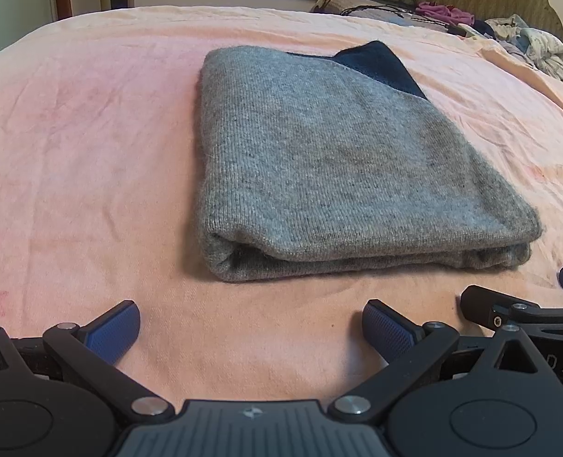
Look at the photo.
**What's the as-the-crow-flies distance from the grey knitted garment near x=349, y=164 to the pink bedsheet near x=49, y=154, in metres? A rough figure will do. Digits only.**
0.21

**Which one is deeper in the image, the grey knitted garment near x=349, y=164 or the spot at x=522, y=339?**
grey knitted garment near x=349, y=164

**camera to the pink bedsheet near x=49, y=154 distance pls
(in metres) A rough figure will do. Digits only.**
0.21

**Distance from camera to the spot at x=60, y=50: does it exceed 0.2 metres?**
Yes.

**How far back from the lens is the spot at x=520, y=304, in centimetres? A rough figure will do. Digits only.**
11

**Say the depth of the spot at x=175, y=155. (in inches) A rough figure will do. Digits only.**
9

